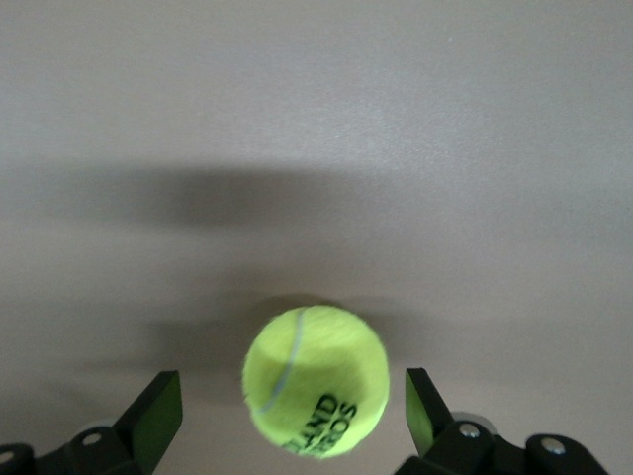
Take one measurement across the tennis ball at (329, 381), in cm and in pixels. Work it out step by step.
Actual size ≈ 6.6 cm
Endpoints: (242, 381), (389, 381)
Apparent size = 389 − 242 = 147 px
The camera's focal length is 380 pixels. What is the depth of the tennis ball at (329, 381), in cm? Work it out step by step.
Distance from the camera = focal length × actual size / apparent size = 380 × 6.6 / 147 = 17.1 cm
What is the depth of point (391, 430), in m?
0.223
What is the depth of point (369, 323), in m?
0.211
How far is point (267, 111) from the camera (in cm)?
18.9
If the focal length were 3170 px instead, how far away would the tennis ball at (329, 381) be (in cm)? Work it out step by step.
Distance from the camera = focal length × actual size / apparent size = 3170 × 6.6 / 147 = 142.3 cm
